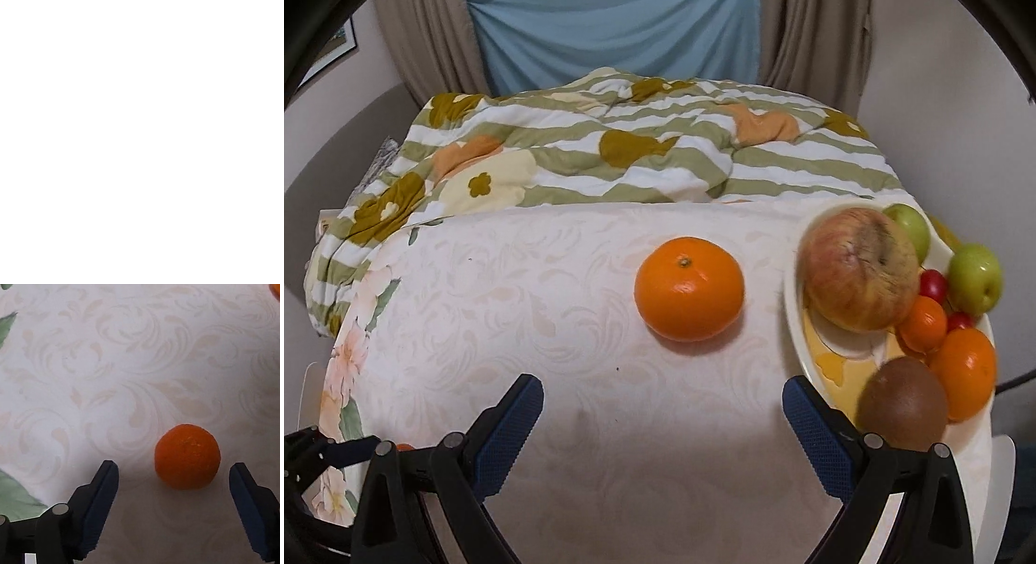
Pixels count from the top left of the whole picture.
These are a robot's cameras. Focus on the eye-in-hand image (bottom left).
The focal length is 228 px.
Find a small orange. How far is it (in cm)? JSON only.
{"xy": [186, 457], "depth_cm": 11.0}
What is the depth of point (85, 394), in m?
0.143
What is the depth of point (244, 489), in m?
0.089
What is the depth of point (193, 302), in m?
0.187
